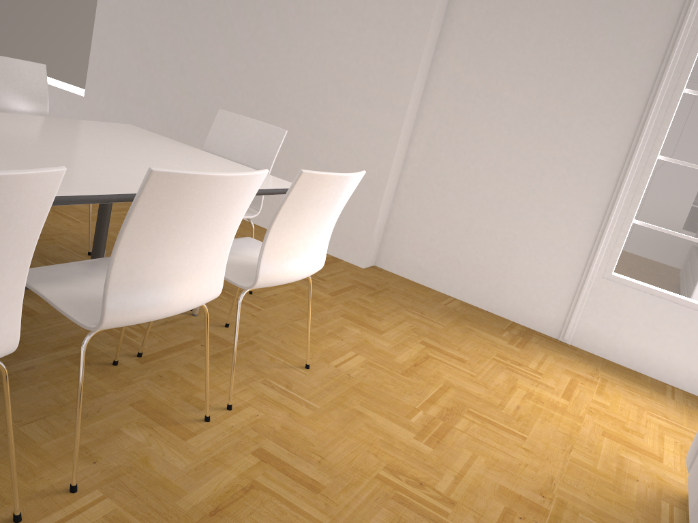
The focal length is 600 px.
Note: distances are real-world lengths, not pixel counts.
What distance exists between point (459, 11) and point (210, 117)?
7.04ft

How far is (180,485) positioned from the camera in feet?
5.85

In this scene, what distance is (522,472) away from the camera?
2327mm

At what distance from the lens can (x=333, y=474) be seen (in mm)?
2019

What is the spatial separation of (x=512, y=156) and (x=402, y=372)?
1844 millimetres

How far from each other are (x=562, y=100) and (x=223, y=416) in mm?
2910

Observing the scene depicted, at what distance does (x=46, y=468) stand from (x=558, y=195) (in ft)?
10.8

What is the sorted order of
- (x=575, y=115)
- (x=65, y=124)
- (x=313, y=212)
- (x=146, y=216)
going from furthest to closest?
(x=575, y=115)
(x=65, y=124)
(x=313, y=212)
(x=146, y=216)

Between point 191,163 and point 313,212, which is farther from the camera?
point 191,163

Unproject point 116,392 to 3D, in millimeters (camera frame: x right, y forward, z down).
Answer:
(-828, 2149, 512)

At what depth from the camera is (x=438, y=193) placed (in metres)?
4.30

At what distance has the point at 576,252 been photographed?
3905mm

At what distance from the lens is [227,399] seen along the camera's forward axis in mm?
2291

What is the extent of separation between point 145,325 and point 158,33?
3.35m

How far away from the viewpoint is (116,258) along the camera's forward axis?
5.04 feet

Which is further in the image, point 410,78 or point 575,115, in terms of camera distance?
point 410,78

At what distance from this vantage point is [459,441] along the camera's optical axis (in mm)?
2432

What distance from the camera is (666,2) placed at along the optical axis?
11.6ft

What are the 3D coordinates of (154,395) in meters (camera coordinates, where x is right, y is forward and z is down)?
(-0.71, 2.19, 0.53)

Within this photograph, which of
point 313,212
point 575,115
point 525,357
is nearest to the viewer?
point 313,212

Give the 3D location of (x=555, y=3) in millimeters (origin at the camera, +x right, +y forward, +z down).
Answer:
(1298, 3805, -1549)

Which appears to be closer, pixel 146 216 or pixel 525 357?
pixel 146 216

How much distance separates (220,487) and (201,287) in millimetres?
605
